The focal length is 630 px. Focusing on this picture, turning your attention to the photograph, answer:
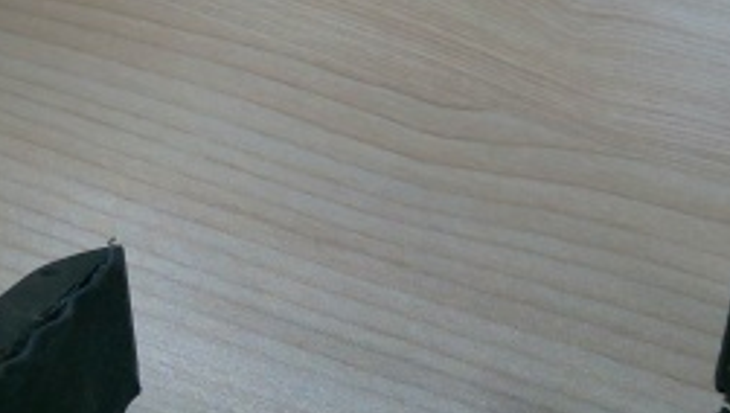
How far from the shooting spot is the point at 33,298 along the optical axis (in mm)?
72

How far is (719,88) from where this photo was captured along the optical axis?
174mm

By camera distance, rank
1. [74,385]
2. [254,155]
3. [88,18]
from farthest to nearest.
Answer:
[88,18] → [254,155] → [74,385]

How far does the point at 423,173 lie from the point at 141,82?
0.246 feet

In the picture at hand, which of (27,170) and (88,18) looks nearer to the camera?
(27,170)

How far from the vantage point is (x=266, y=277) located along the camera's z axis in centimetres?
13.5

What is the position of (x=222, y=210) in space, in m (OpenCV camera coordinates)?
(-0.032, 0.001, 0.143)

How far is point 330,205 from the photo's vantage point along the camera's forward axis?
14.6 centimetres

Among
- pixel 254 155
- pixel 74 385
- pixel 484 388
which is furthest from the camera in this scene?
pixel 254 155

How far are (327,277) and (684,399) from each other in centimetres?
7.8

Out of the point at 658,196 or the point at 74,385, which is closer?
the point at 74,385

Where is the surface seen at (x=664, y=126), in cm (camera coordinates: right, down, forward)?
(7.9, -2.1, 16.6)

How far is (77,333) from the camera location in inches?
2.86

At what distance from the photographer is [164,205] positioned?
143 mm

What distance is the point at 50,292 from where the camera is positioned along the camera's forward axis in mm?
74

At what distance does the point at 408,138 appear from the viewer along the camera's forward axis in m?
0.158

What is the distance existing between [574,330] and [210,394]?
76 mm

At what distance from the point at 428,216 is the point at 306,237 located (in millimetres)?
29

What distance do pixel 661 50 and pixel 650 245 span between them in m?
0.066

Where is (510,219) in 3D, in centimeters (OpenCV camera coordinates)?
(3.4, 0.3, 14.7)

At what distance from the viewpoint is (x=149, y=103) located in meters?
0.158

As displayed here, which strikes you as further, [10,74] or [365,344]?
[10,74]

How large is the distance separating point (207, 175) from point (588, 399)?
9.6 cm
